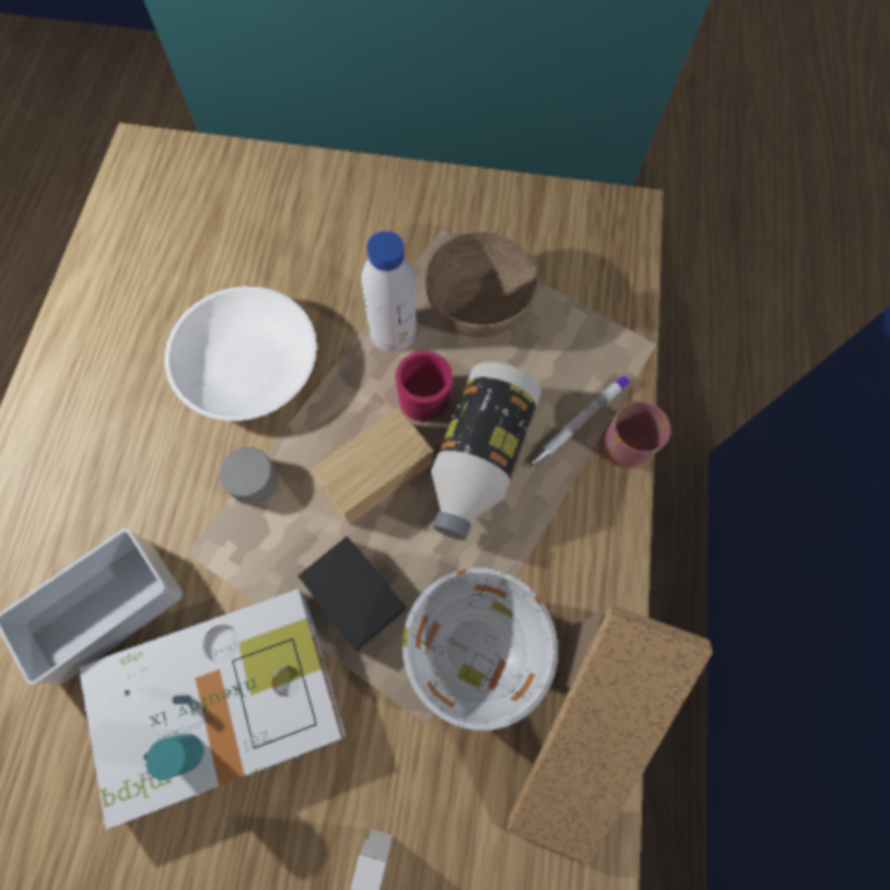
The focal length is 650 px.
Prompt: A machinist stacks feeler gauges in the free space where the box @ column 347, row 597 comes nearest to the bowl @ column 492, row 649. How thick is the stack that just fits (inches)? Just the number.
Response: 0.5

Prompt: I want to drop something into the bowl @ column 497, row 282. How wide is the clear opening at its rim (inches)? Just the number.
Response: 4.0

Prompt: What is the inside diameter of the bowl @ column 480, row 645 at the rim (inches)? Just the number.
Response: 4.3

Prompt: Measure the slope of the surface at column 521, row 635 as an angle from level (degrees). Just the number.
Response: 44

